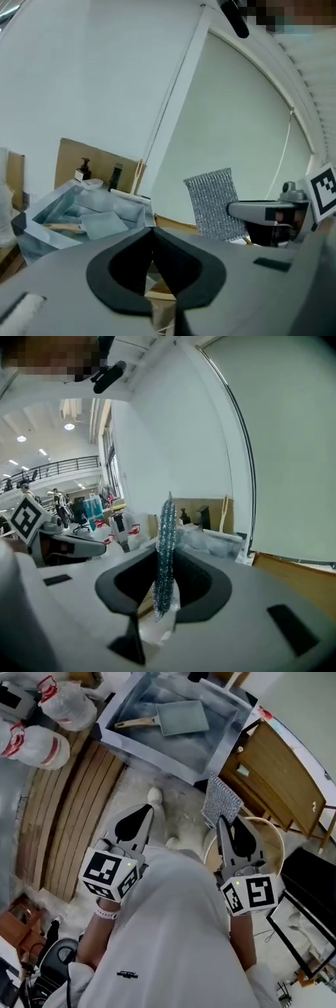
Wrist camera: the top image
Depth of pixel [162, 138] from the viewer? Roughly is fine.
29 inches.

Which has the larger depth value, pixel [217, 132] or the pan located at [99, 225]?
Pixel [217, 132].

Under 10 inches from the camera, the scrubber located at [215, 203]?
Yep.

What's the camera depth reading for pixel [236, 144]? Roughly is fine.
39 inches.

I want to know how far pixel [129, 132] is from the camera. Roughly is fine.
27 inches.

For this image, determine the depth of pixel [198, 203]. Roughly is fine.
8 inches.

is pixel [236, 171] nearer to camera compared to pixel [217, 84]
Nope.

